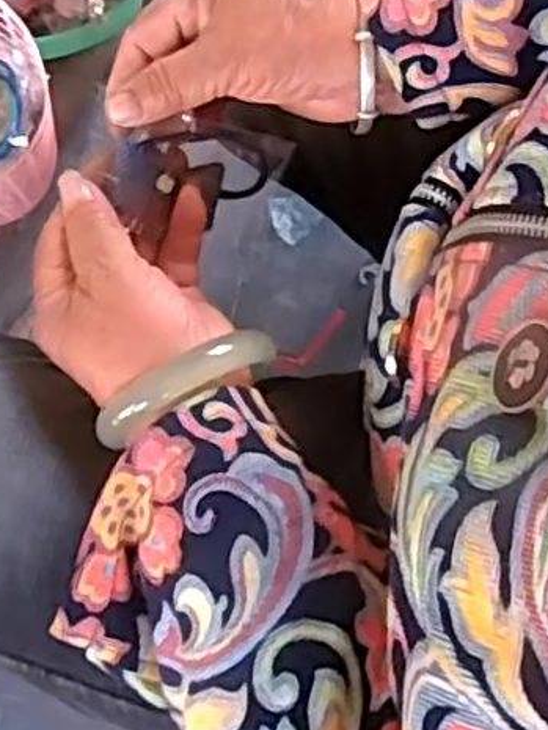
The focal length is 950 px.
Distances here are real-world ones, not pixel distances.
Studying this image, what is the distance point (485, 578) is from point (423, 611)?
2.6cm

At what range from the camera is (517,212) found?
26.8cm

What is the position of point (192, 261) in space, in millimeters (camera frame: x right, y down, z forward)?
(-35, -46, 407)

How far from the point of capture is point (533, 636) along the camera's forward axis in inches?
8.58

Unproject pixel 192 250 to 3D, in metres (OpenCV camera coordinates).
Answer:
(-0.035, -0.050, 0.406)

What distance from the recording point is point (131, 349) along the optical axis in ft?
1.171

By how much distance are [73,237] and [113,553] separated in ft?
0.406

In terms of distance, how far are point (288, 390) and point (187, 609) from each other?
0.152 m

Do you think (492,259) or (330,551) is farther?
(330,551)

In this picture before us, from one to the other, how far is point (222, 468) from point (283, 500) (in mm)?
24

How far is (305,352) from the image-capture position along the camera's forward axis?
2.818 ft

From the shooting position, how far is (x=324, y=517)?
13.80 inches

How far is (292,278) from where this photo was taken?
0.857 m

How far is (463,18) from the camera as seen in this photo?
1.133 ft

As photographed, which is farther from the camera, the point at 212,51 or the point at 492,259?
the point at 212,51

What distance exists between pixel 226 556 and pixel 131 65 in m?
0.201

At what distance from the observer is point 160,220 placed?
15.88 inches

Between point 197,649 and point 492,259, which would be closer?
point 492,259

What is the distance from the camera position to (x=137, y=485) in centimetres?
35.5

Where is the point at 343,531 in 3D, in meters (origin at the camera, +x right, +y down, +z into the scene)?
(0.025, 0.058, 0.350)

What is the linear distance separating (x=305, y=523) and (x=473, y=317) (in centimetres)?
11.0
